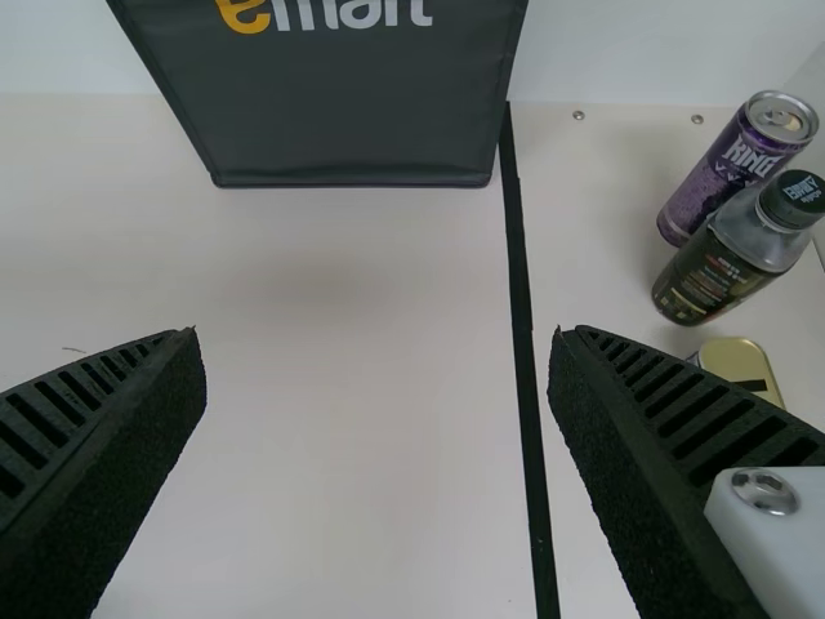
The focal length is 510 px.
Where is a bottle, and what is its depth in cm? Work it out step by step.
Position in the image: (752, 241)
Endpoints: (713, 213), (771, 280)
Span in pixels = √((771 - 713)² + (280 - 213)²) = 89 px
True span ≈ 6.5 cm
Depth = focal length × true span / span in pixels = 510 × 6.5 / 89 = 37.2 cm
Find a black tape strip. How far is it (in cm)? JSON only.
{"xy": [517, 252], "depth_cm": 50.5}
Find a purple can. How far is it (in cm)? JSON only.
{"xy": [775, 125], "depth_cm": 38.2}
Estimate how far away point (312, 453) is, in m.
0.419
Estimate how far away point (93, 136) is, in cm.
56.2
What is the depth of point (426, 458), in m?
0.419
